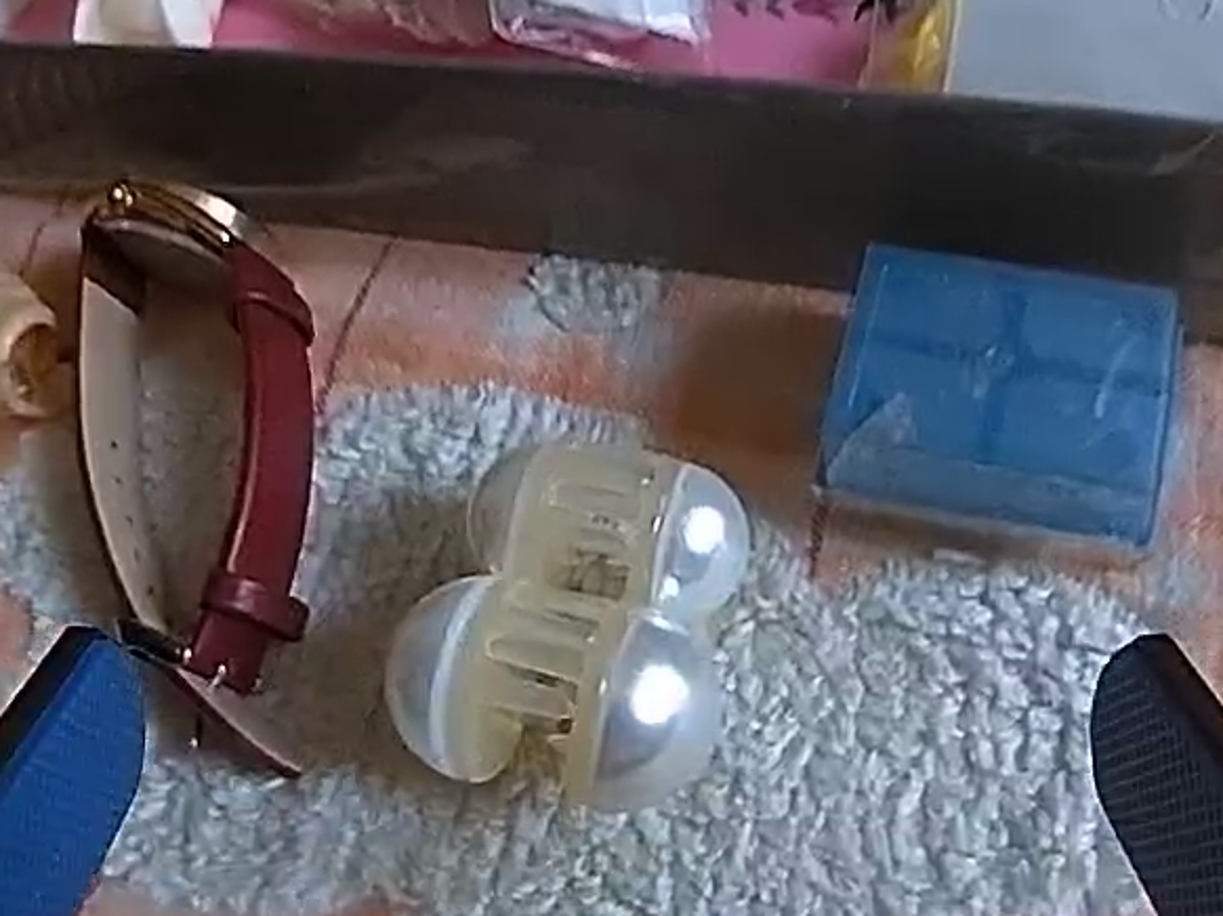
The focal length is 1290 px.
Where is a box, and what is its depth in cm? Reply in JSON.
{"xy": [690, 183], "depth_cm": 17.7}
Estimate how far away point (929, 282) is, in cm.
15.9
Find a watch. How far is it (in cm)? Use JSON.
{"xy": [206, 440], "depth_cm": 19.1}
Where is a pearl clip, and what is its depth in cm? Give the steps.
Position in the image: (576, 616)
Edge pixels: (435, 590), (719, 646)
Size in pixels = sqrt((719 - 435)^2 + (646 - 590)^2) = 289 px
Real size: about 3.2 cm
Distance = focal length * real size / size in pixels = 1290 * 3.2 / 289 = 14.3 cm
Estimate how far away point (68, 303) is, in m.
0.217
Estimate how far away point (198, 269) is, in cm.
19.6
